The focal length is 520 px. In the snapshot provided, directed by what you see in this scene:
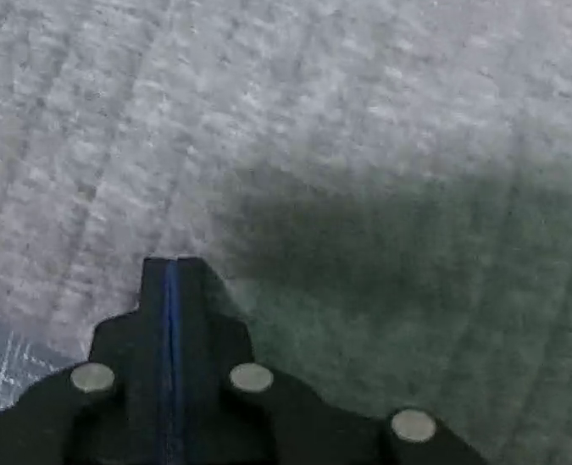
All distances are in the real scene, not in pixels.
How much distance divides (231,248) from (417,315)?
0.152ft

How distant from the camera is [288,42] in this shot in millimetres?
117

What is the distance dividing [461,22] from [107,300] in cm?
10.9

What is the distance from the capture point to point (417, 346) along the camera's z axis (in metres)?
0.118

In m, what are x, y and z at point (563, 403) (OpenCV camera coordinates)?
(0.076, 0.048, 0.119)

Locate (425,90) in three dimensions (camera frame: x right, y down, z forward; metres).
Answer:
(0.034, -0.032, 0.118)

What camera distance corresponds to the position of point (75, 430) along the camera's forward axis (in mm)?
70

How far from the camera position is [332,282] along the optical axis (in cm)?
11.8

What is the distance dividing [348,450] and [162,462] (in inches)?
1.10

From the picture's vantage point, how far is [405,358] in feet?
0.387

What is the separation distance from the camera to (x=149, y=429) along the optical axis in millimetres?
75

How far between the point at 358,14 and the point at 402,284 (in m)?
0.064

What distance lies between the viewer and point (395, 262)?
0.388 ft

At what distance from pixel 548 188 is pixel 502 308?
3.1cm

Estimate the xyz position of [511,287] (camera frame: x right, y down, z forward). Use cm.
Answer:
(5.6, 1.5, 11.9)

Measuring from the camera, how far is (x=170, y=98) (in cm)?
11.5

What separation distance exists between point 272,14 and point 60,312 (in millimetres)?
88

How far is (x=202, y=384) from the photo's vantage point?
0.086 m
